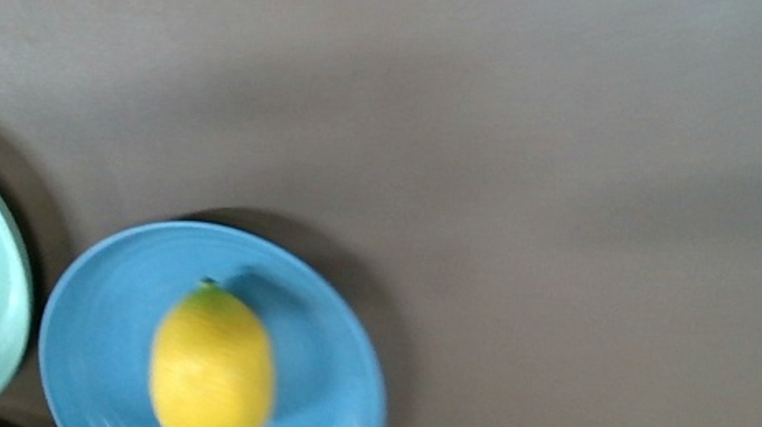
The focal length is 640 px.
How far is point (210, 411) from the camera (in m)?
0.309
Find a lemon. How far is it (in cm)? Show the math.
Pixel: (211, 368)
Endpoints: (150, 367), (272, 367)
Span in pixels = 272 - 150 = 122 px
Real span ≈ 6.0 cm
Distance from the camera = focal length · real span / span in pixels = 640 · 6.0 / 122 = 31.5 cm
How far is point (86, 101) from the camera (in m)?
0.347
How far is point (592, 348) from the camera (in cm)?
33.2
